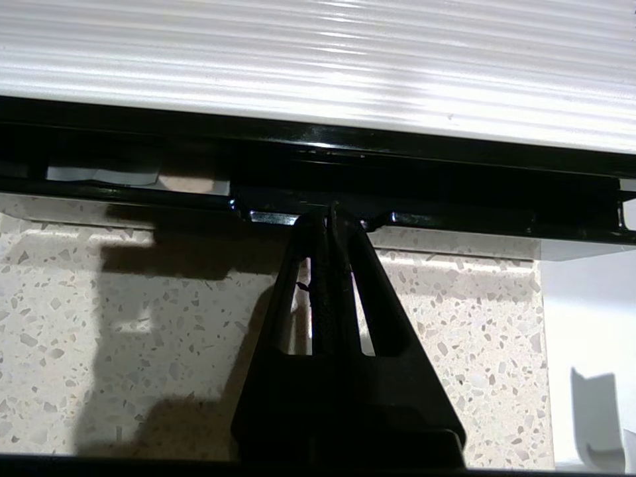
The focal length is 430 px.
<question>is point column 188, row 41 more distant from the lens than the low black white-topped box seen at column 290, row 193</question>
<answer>no</answer>
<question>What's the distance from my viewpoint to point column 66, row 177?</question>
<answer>14 cm</answer>
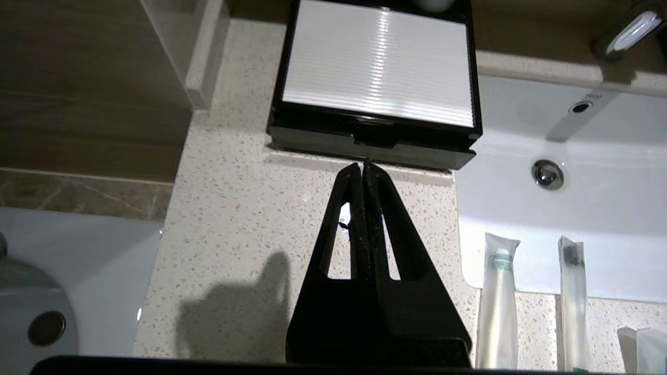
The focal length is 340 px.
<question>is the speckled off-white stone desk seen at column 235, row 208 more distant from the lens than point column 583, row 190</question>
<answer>no</answer>
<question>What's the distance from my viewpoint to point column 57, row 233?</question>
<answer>56 cm</answer>
